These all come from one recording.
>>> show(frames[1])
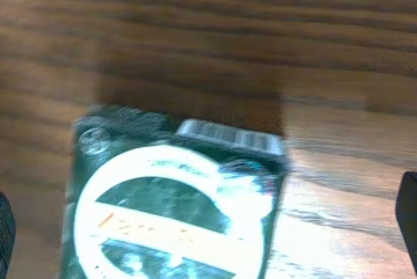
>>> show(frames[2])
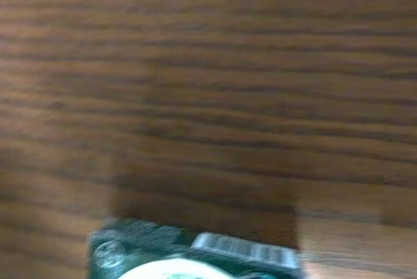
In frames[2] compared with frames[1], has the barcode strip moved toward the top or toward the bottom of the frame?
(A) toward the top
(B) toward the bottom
(B)

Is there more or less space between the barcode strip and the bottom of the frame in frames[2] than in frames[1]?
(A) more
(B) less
(B)

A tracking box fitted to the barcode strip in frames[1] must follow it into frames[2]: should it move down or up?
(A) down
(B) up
(A)

